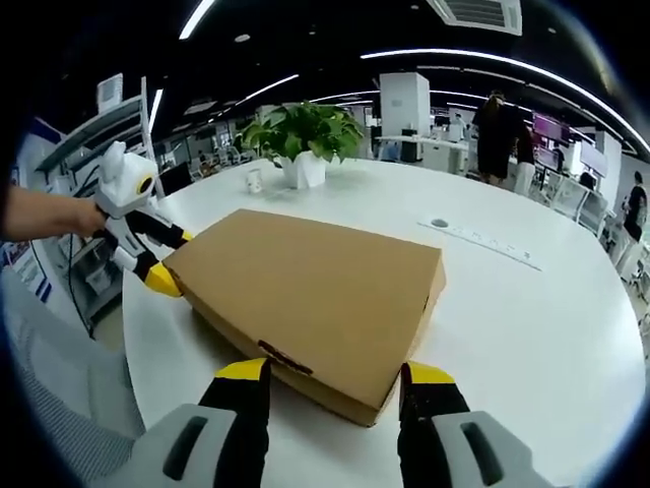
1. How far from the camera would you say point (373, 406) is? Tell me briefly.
Roughly 0.08 m from the viewpoint.
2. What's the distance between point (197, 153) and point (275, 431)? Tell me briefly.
~7.24 m
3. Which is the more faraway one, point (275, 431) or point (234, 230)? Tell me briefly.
The farther one is point (234, 230).
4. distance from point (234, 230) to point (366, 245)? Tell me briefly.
Around 0.17 m.
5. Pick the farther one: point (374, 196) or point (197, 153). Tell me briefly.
Farther: point (197, 153)
